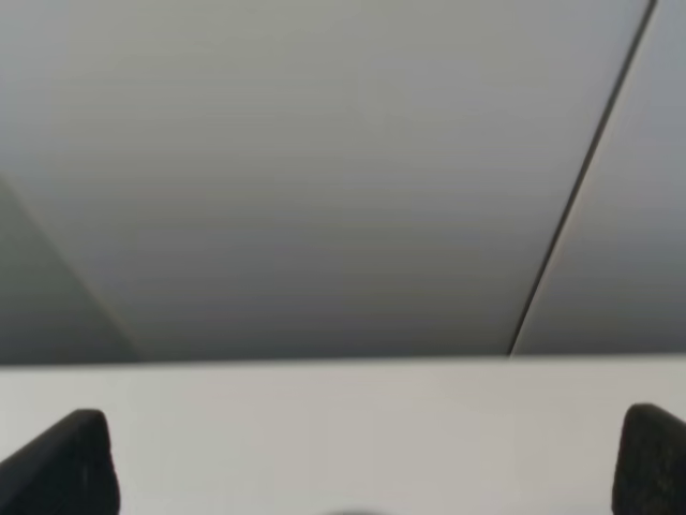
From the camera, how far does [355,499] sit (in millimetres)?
388
